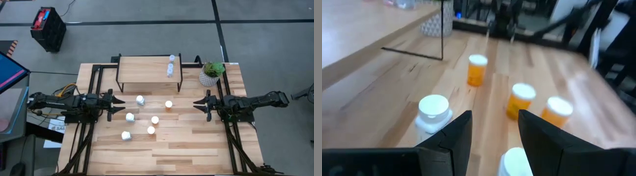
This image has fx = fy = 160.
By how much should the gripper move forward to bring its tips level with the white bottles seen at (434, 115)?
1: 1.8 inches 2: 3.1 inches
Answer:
2: 3.1 inches
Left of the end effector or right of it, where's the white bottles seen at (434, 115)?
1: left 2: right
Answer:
1: left
